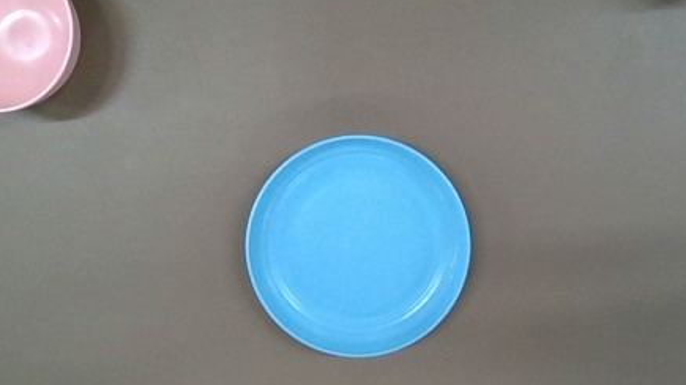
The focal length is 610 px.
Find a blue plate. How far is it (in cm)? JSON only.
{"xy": [358, 245], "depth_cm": 55.6}
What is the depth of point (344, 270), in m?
0.558
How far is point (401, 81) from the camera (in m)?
0.546
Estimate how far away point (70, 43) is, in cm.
49.1
